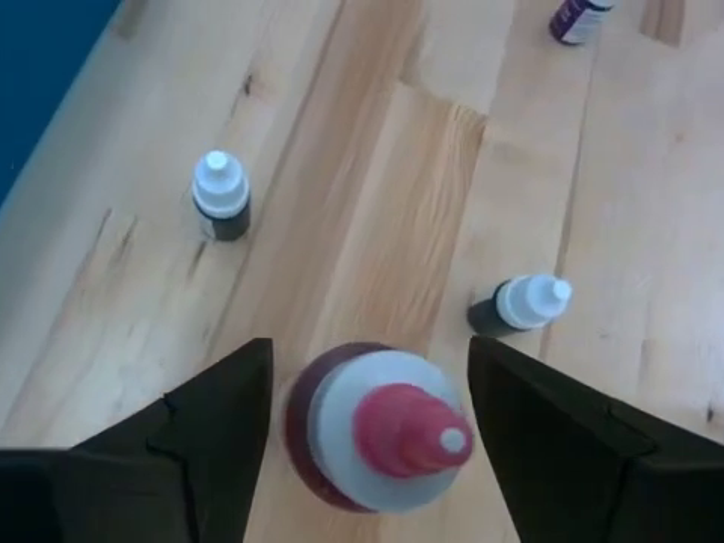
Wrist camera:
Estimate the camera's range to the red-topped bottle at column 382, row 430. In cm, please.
Depth: 8.0 centimetres.

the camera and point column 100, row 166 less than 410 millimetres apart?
Yes.

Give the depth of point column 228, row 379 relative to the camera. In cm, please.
Maybe 8.1 centimetres.

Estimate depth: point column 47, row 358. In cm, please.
I'd say 16.1 centimetres.

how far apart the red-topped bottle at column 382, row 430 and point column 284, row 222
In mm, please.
roughly 125 millimetres

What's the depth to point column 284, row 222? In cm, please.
Point column 284, row 222 sits about 19.2 centimetres away.

